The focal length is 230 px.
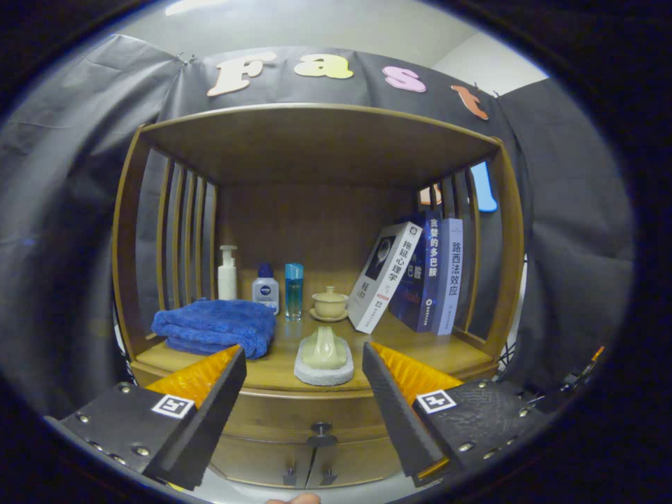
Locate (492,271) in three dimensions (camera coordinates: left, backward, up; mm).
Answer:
(-608, -729, -74)

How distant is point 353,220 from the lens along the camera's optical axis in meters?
0.58

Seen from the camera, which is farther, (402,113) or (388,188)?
(388,188)

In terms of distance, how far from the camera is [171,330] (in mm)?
240

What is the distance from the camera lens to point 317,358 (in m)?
0.24

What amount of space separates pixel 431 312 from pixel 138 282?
2.563 feet

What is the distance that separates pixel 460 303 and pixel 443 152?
1.022ft

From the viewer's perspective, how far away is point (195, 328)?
0.26 meters

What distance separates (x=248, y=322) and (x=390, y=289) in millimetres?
257

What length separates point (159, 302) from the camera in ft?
0.92

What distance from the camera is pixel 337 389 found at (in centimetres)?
22.6

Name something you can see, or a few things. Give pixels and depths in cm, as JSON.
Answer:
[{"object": "cabinet", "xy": [313, 280], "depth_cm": 56.9}, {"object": "drawer", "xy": [299, 416], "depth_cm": 20.6}, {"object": "books", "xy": [418, 273], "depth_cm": 43.3}]

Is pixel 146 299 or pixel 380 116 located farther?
pixel 146 299

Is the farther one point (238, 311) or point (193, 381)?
point (238, 311)

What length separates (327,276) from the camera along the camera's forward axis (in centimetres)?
57.4

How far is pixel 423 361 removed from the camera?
0.29 metres

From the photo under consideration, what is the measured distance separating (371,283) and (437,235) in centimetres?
17.4

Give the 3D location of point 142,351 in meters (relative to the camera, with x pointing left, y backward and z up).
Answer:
(0.272, -0.208, -0.165)
